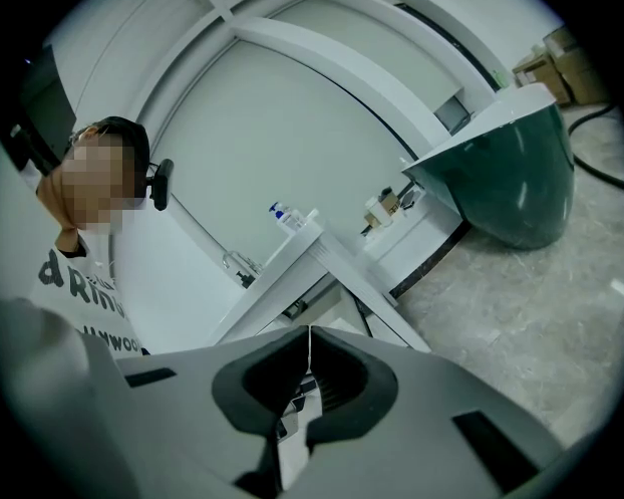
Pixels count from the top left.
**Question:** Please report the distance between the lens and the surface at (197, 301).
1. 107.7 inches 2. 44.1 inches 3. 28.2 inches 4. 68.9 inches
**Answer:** 2.

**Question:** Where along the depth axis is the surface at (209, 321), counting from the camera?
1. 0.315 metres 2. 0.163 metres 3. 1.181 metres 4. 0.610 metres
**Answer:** 3.

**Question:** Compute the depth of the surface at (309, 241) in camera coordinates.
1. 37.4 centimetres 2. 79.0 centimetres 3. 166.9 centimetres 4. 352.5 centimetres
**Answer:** 1.

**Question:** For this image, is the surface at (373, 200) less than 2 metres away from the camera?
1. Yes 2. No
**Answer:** 1.

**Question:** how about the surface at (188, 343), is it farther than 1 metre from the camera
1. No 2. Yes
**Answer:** 2.

